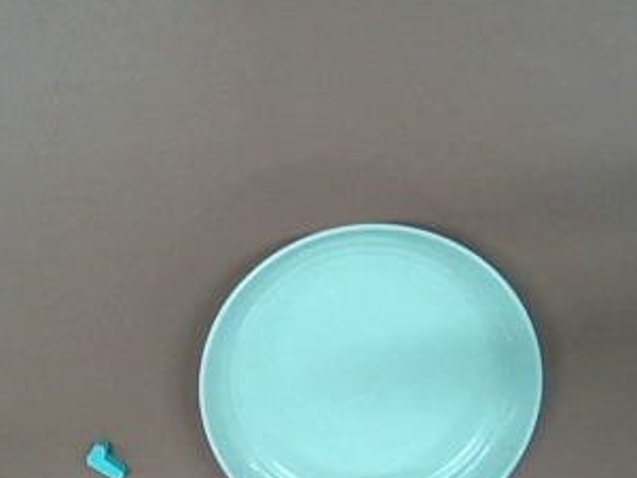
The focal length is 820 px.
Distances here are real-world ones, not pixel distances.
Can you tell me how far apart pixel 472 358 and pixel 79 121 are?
0.266 m

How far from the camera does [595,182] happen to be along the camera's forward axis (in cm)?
47.8

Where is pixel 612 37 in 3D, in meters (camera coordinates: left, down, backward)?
(-0.159, -0.108, -0.464)

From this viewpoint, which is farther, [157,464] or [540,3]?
[157,464]

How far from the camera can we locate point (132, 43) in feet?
1.502

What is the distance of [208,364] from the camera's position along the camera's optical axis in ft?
1.526

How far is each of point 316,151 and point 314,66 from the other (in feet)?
0.150

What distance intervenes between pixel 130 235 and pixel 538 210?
0.236 m

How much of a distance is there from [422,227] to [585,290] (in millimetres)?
105

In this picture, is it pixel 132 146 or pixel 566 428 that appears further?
pixel 566 428

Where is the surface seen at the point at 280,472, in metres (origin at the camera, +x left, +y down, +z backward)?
(0.024, 0.145, -0.494)

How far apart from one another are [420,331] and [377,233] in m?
0.066

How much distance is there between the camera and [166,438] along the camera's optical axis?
500mm

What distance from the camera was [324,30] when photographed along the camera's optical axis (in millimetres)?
459

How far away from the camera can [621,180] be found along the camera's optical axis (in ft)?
1.567

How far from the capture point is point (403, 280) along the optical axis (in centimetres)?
48.1

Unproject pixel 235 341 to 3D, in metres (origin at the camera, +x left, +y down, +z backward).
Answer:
(0.049, 0.061, -0.478)

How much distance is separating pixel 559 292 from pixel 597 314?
27 mm

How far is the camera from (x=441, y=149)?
0.472 metres

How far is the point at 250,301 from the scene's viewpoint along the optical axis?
471 millimetres

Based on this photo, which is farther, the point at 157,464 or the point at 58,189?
the point at 157,464
